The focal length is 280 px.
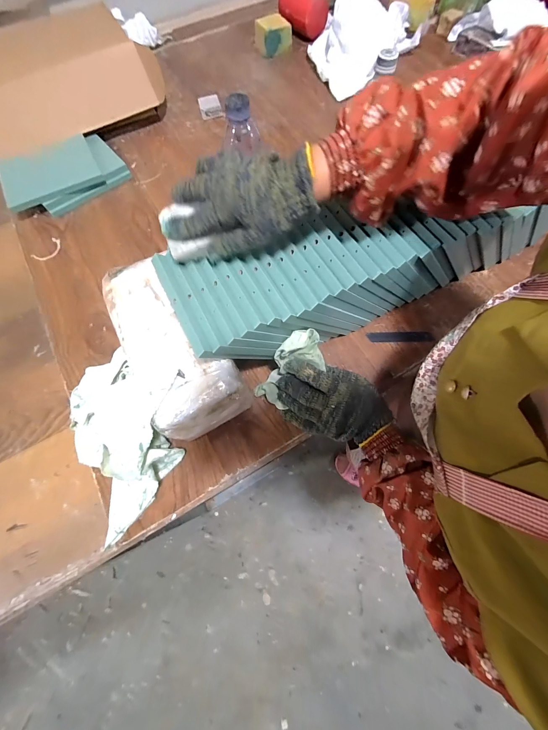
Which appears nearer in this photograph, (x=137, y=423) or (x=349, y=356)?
(x=137, y=423)

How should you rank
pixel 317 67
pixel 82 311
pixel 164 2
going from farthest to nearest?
pixel 164 2, pixel 317 67, pixel 82 311

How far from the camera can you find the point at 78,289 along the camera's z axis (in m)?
0.48

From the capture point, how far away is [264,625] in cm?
95.7

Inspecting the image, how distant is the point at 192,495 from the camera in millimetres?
353

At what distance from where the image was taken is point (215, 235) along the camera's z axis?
297mm

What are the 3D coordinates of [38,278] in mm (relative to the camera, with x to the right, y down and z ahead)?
(-407, -149, 485)

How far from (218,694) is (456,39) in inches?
75.42

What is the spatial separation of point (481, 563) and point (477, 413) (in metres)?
0.11

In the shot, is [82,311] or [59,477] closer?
[59,477]

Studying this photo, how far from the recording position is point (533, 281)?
0.22m

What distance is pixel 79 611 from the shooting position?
937 mm

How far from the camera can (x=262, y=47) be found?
694mm

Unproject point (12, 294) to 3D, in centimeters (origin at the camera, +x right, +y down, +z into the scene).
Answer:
(-44.2, -11.9, 47.5)

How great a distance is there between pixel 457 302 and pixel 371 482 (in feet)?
1.03

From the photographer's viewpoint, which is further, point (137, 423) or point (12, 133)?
point (12, 133)

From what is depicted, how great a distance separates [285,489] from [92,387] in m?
0.93

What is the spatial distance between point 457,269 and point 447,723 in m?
1.38

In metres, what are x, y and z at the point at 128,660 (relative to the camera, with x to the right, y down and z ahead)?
(-0.455, 0.923, 0.877)

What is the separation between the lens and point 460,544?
0.723 ft

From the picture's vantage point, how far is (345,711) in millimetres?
902

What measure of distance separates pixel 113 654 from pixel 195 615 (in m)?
0.25

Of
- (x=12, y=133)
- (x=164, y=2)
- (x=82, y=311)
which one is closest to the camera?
(x=82, y=311)
